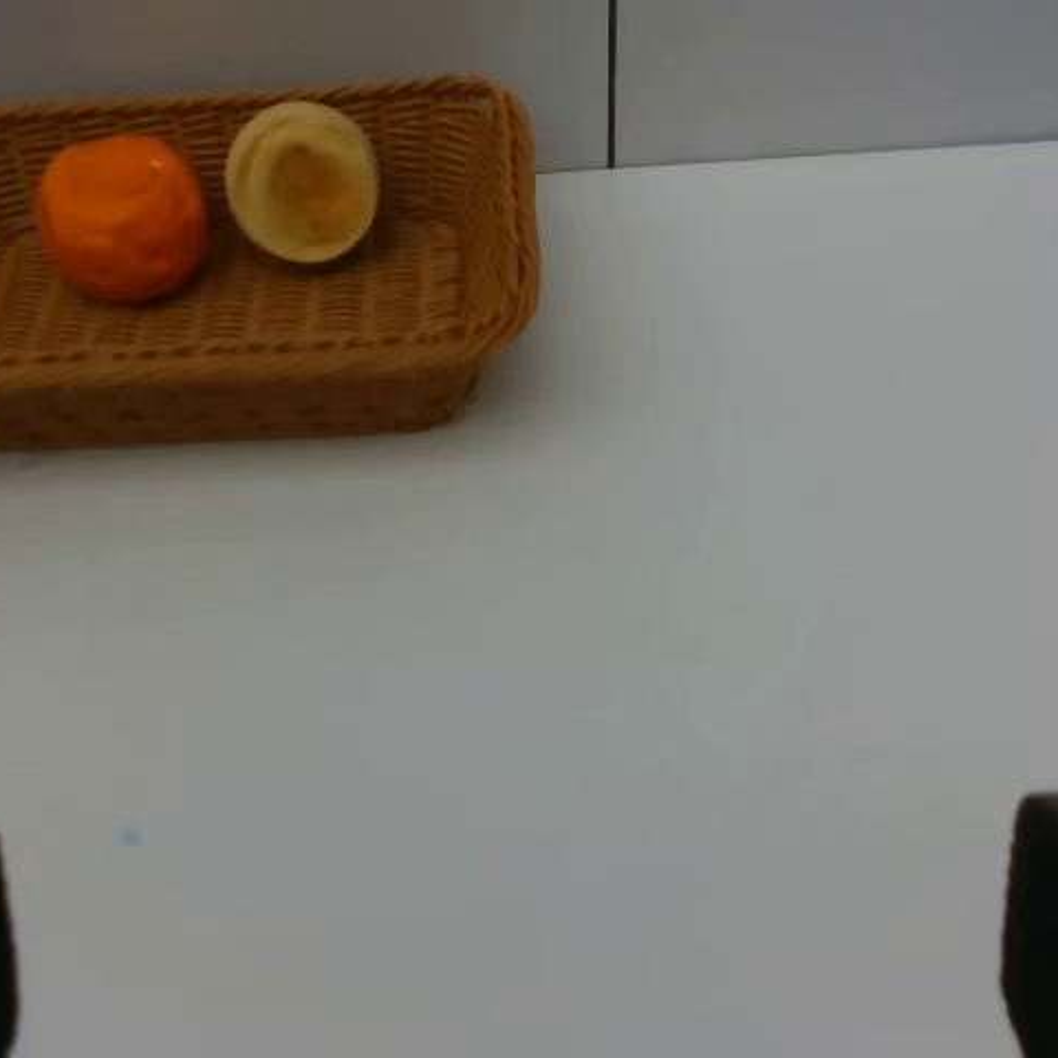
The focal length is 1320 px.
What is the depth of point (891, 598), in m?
0.461
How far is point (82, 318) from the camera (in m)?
0.586
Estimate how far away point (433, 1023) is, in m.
0.365
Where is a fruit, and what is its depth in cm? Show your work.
Pixel: (124, 230)
Endpoints: (39, 234), (204, 204)
Size in the image = √((204 - 39)² + (234 - 204)²) = 168 px
Real size ≈ 6.9 cm
Distance from the camera = focal length × real size / size in the image = 1320 × 6.9 / 168 = 54.2 cm
